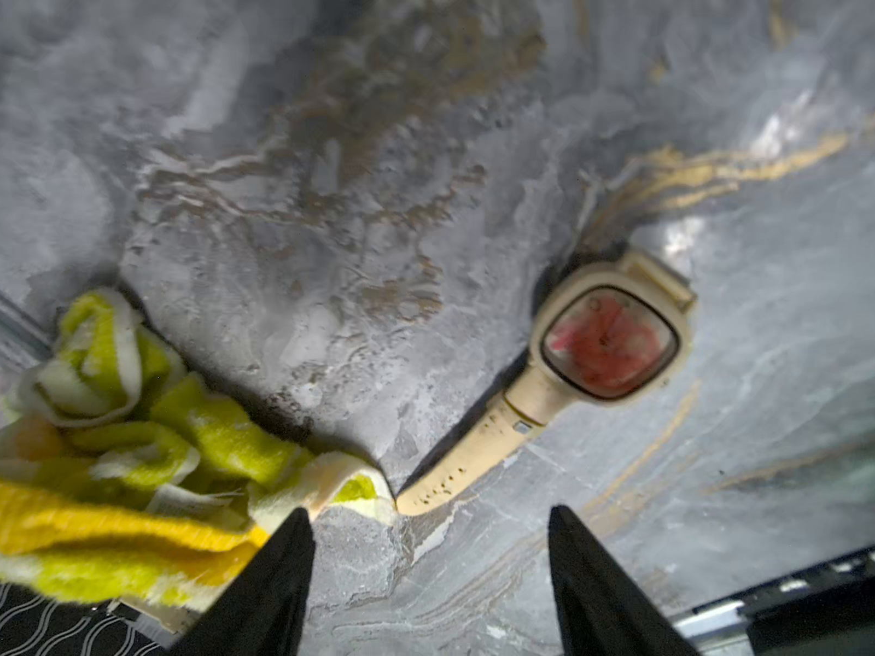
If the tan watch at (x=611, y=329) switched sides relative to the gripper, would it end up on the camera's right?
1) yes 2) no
2)
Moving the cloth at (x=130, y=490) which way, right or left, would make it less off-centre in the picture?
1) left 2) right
2)
